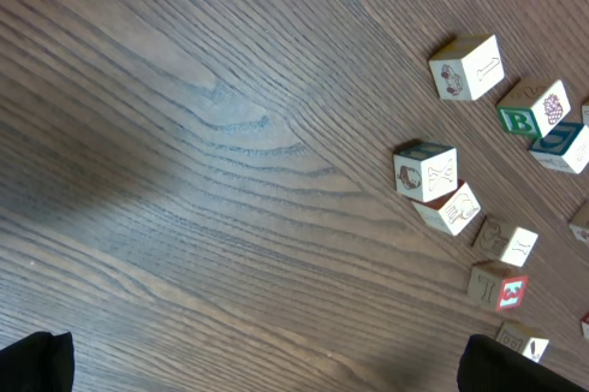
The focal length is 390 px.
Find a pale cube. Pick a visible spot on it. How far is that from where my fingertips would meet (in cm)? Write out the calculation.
Where the fingertips would meet: pixel (248, 355), depth: about 9.5 cm
Pale cube: pixel (534, 106), depth: about 28.2 cm
Ahead = object depth - fingertip depth = 28.2 - 9.5 = 18.7 cm
Right of the fingertips: about 20.7 cm
Down from the fingertips: about -11.5 cm
Total distance = sqrt(ahead^2 + right^2 + down^2) = sqrt(18.7^2 + 20.7^2 + (-11.5)^2) = 30.2 cm
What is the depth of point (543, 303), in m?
0.421
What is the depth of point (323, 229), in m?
0.287
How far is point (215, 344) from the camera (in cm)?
28.4
